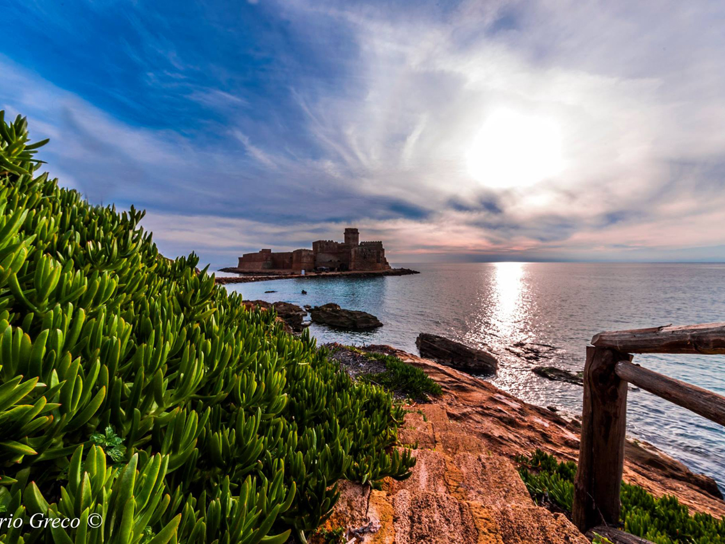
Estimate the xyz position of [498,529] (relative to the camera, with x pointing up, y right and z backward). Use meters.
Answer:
(-1.70, 0.90, -1.92)

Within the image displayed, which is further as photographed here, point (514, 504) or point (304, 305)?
point (304, 305)

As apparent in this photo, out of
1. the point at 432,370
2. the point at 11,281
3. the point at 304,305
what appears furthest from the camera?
the point at 304,305

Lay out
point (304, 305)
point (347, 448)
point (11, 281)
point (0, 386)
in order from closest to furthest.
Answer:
point (0, 386) → point (11, 281) → point (347, 448) → point (304, 305)

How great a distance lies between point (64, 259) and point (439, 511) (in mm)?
3347

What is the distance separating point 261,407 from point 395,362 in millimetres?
7608

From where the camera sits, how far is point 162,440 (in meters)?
1.37

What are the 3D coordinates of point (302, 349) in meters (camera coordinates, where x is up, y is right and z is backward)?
(-1.05, -0.80, -3.93)

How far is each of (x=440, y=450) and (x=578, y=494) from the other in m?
1.80

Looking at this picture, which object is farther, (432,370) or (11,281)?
(432,370)

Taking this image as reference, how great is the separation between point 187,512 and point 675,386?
4.12 meters

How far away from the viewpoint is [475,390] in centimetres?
841

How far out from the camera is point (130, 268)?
271 centimetres

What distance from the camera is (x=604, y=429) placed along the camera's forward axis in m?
3.59

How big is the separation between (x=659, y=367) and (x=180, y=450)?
989 inches

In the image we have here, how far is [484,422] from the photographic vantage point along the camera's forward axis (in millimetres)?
6108

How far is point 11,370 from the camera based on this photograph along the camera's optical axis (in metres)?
1.16

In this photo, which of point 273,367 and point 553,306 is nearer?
point 273,367

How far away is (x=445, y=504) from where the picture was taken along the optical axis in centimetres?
211

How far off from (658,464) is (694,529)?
15.3 feet

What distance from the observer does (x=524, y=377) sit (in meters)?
16.1

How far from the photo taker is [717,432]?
10687mm

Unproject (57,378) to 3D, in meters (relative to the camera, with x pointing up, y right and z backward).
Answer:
(-0.42, -1.20, -1.16)
